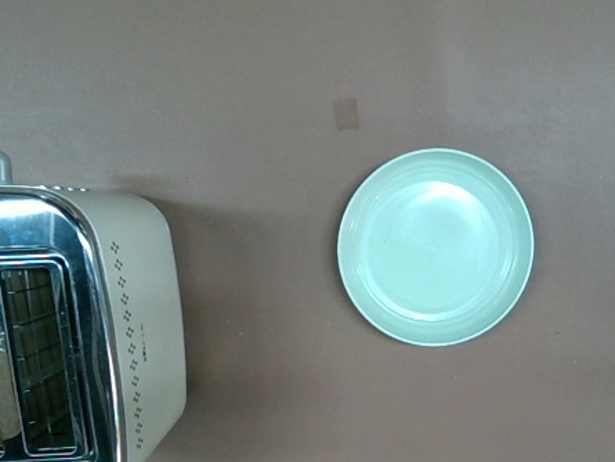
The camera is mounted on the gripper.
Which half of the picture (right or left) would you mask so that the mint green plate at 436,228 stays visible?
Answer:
Left
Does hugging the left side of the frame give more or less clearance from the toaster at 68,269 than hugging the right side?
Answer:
Less
